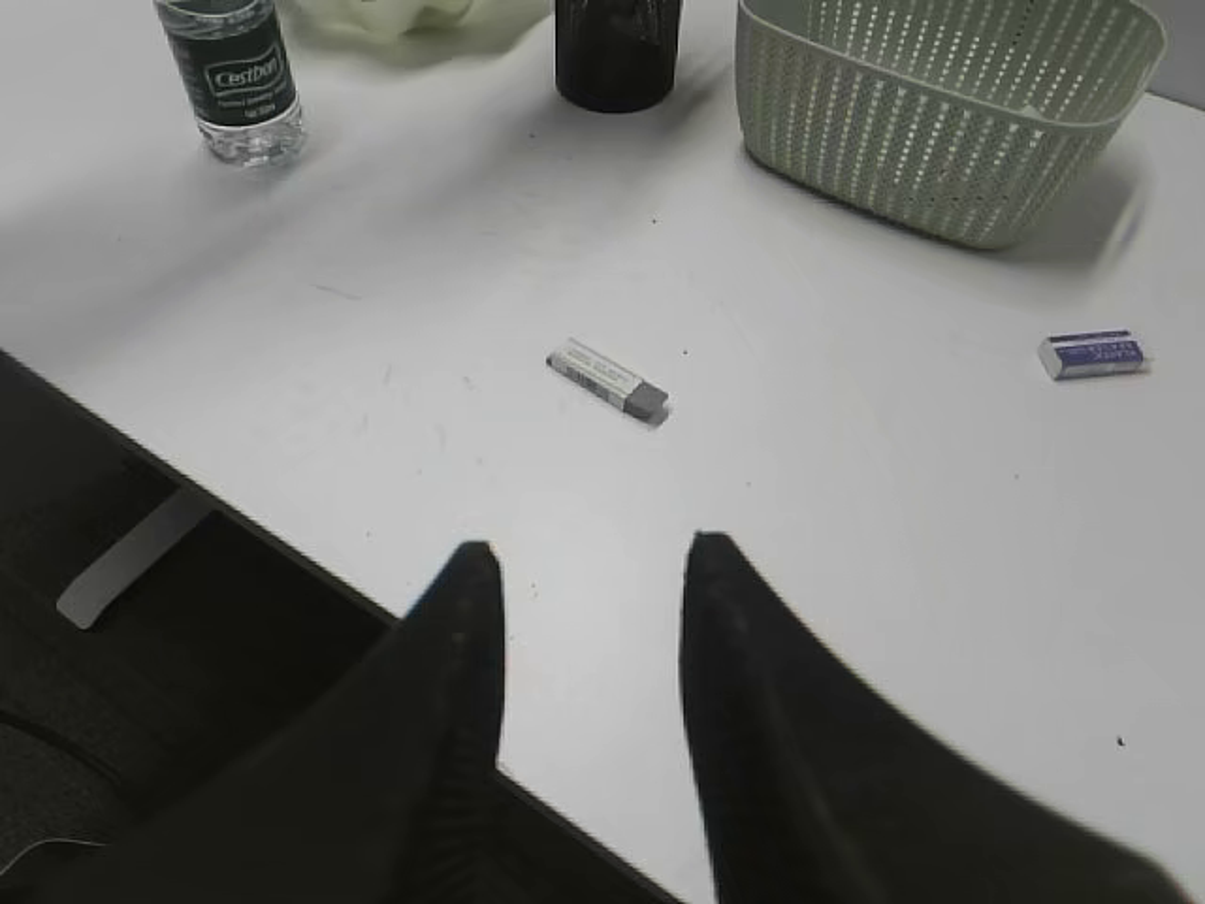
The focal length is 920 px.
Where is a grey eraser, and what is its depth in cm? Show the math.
Location: (607, 379)
Opposite edges: (556, 351), (667, 416)
Span in pixels = √((667 − 556)² + (416 − 351)²) = 129 px
Real span ≈ 6.2 cm
Depth = focal length × real span / span in pixels = 920 × 6.2 / 129 = 44.2 cm
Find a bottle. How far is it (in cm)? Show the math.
Location: (228, 74)
Opposite edges: (185, 90), (288, 59)
Span in pixels = √((288 − 185)² + (90 − 59)²) = 108 px
Real span ≈ 5.7 cm
Depth = focal length × real span / span in pixels = 920 × 5.7 / 108 = 48.6 cm
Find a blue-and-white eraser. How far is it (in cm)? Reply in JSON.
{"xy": [1091, 355], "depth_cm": 44.5}
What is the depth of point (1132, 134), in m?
0.575
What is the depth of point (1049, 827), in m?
0.063
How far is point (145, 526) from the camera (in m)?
1.118
